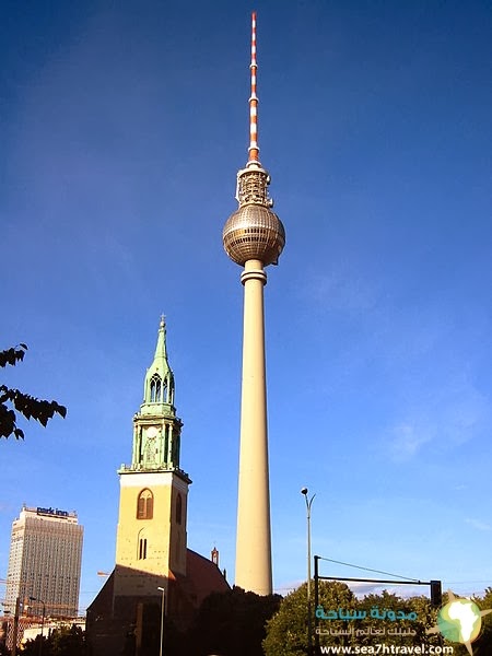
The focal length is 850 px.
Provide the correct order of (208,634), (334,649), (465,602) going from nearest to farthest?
(465,602), (334,649), (208,634)

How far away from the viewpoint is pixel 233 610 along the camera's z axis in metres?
78.2

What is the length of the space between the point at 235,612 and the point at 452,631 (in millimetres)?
46654

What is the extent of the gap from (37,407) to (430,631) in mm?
26929

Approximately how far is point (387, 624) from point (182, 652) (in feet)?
92.2

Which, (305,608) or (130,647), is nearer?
(305,608)

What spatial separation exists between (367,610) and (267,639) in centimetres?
819

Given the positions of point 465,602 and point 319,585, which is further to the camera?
point 319,585

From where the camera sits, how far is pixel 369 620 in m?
57.7

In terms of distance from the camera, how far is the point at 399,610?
57844 mm

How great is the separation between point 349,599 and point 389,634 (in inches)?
286

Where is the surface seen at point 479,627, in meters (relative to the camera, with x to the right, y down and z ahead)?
(9.40, 12.04, 34.12)

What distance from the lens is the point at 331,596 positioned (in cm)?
6128

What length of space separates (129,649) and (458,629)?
174ft

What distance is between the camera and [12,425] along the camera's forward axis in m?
11.5

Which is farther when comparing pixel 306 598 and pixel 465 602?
pixel 306 598

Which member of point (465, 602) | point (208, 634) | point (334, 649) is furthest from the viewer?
point (208, 634)

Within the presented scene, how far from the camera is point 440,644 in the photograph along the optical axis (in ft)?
171

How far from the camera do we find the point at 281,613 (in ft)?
201

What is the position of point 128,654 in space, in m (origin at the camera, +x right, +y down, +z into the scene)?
(-11.04, 30.64, 79.56)

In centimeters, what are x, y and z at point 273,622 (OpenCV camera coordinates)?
(202, 2137, 6147)

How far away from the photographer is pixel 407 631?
55.9m

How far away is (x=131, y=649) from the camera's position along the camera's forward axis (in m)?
79.1
